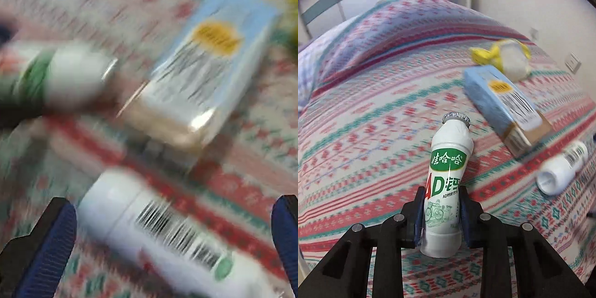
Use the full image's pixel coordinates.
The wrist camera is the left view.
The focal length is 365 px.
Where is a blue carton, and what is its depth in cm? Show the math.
Location: (209, 63)
Edge pixels: (168, 49), (239, 101)
Apparent size = √((239 − 168)² + (101 − 49)²) = 88 px
Physical size ≈ 4.9 cm
Distance = focal length × physical size / apparent size = 365 × 4.9 / 88 = 20.3 cm
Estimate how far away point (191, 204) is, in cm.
20.0
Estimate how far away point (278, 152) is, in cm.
21.8
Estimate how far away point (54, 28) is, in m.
0.253
